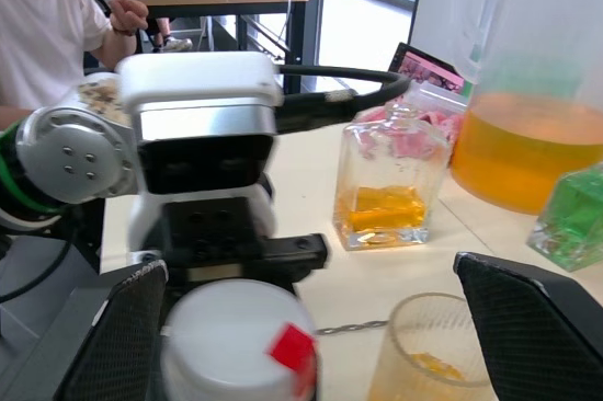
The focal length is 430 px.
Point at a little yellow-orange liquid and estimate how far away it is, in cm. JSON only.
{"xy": [520, 140], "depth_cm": 47.7}
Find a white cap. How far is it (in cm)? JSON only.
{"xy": [225, 385], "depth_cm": 9.2}
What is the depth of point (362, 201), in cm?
42.2
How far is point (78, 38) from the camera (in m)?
0.932
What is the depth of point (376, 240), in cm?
44.2
